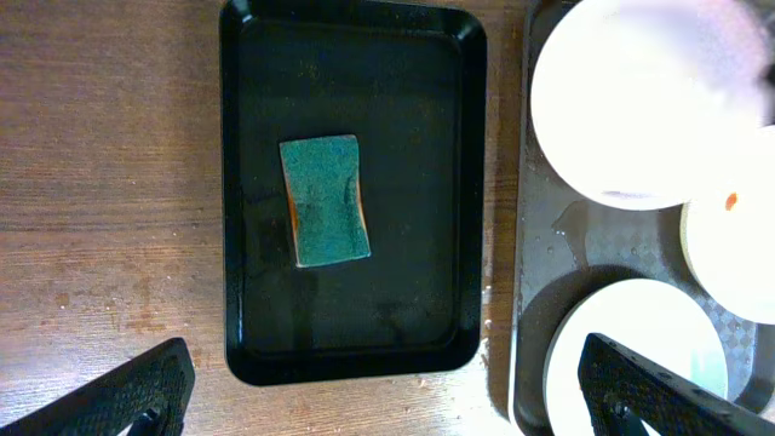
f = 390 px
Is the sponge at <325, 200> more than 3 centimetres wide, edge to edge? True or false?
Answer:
true
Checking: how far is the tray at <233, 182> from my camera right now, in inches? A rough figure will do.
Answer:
12 inches
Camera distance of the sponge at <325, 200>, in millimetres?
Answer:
287 millimetres
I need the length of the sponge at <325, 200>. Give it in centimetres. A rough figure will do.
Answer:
9 centimetres
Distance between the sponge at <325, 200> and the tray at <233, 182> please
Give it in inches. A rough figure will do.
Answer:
3 inches
